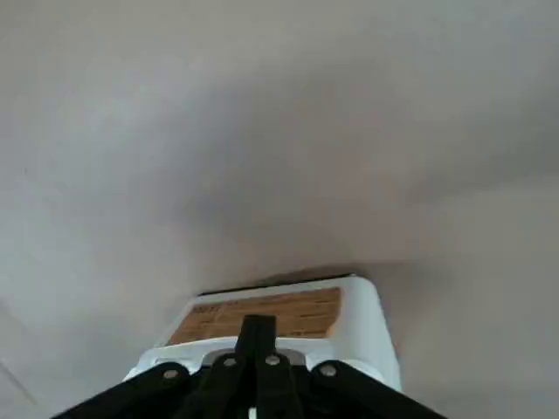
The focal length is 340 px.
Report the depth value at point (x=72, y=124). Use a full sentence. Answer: Measured from the camera, point (x=72, y=124) is 12.1 in away.
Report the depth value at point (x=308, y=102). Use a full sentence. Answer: Measured from the camera, point (x=308, y=102) is 9.8 in away.
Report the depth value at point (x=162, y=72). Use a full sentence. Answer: Measured from the camera, point (x=162, y=72) is 10.4 in away.
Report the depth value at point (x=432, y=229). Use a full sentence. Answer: Measured from the camera, point (x=432, y=229) is 10.6 in away.
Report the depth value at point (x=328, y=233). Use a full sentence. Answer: Measured from the camera, point (x=328, y=233) is 11.6 in away.
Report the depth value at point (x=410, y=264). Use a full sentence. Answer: Measured from the camera, point (x=410, y=264) is 11.4 in away.
